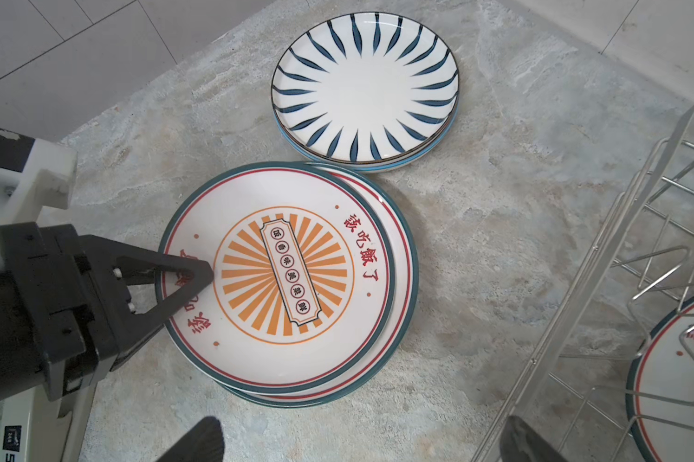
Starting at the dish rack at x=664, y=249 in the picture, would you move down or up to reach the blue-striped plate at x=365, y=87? up
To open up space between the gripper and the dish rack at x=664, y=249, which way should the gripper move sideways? left
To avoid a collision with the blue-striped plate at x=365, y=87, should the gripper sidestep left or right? left
